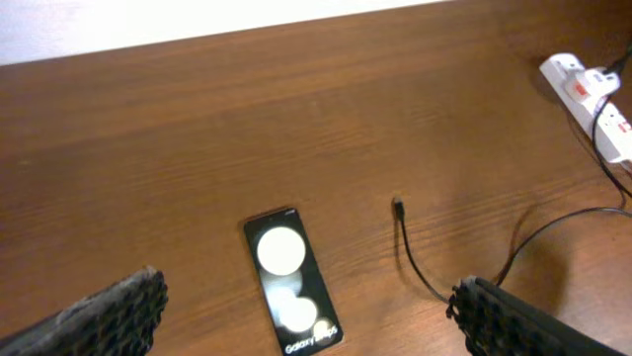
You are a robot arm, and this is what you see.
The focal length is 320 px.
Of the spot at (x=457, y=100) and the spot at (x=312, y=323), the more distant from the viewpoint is the spot at (x=457, y=100).
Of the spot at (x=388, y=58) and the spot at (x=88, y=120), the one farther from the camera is the spot at (x=388, y=58).
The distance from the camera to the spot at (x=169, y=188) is 40 centimeters.
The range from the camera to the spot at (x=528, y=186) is 48 centimeters.
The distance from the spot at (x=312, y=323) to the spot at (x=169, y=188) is 24 centimeters.
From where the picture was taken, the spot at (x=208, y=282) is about 37 centimeters away.
